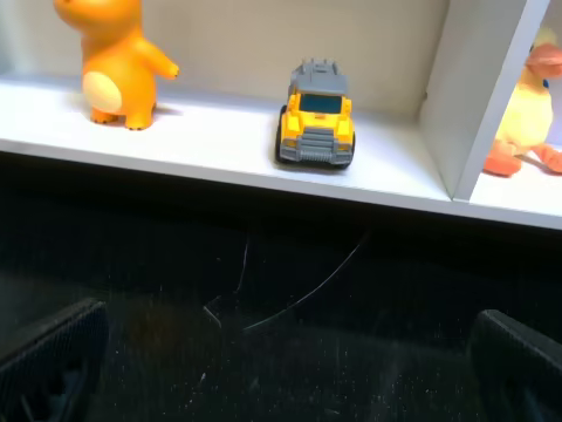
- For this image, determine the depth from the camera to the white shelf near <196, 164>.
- Close to 306 mm.
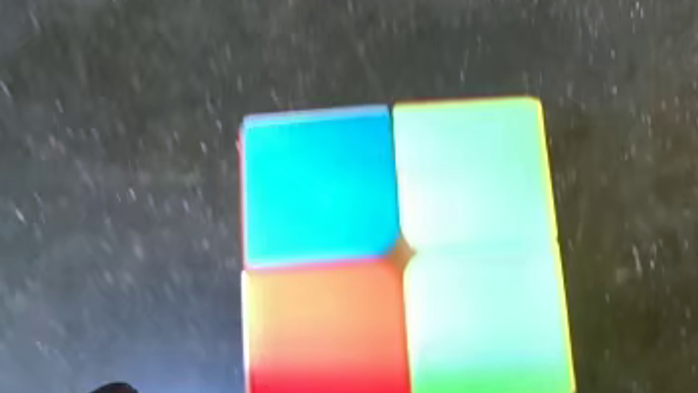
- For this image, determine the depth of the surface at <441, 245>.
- Close to 102 mm.
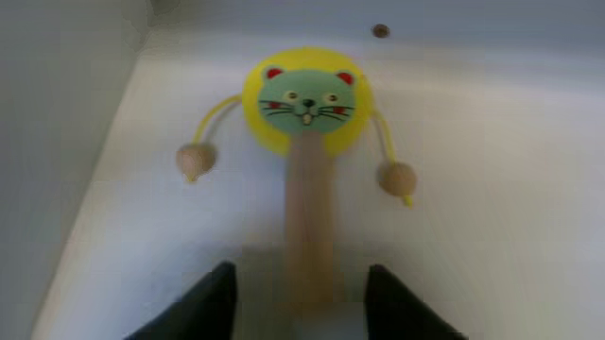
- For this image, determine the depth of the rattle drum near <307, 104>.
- Close to 118 mm.
